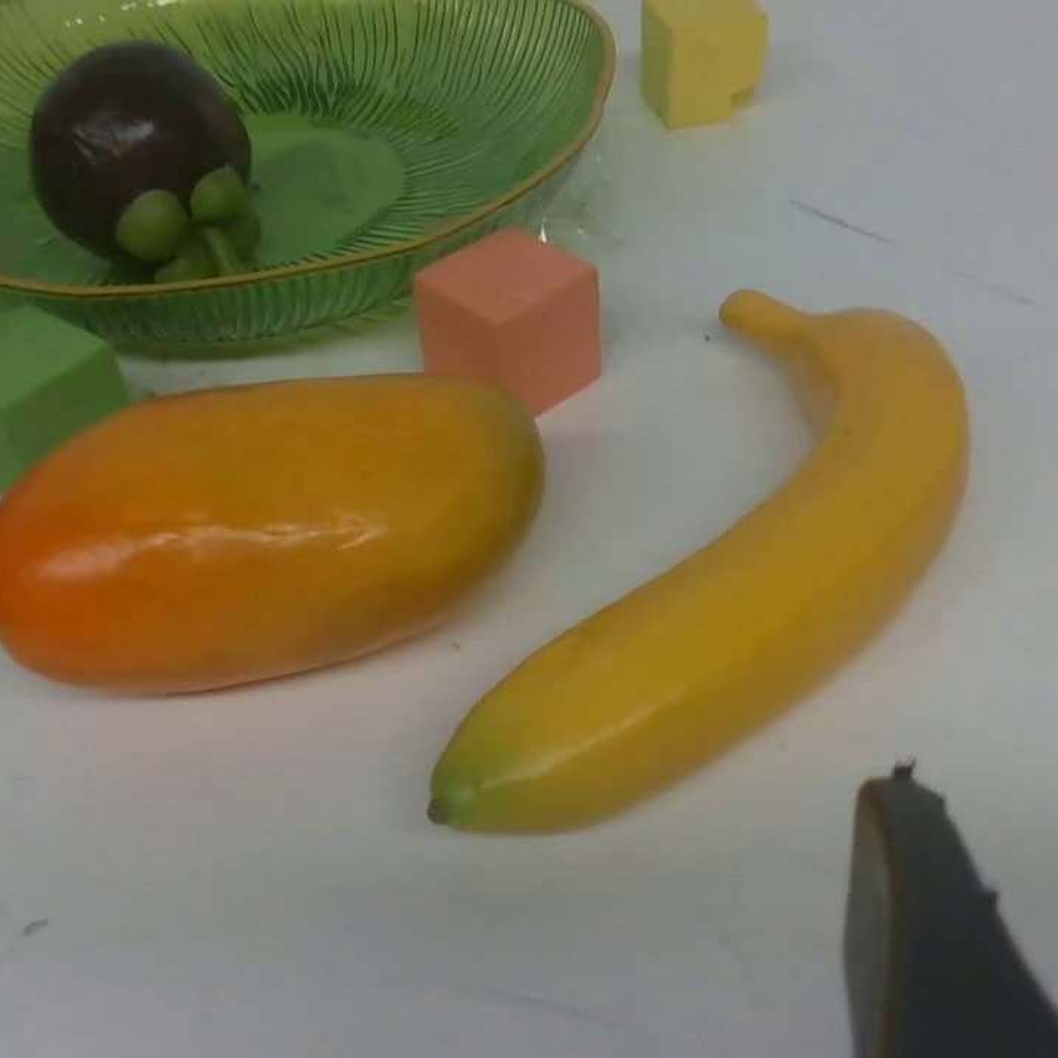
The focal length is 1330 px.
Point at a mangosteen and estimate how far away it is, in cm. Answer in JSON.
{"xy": [134, 134], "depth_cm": 36.9}
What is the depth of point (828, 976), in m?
0.23
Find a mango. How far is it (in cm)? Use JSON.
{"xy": [260, 529], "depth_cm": 26.0}
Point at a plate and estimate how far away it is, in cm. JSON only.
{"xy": [465, 88], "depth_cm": 47.7}
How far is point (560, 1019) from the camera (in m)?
0.23
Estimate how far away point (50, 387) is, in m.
0.32
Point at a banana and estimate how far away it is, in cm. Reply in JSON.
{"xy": [747, 588], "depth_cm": 26.3}
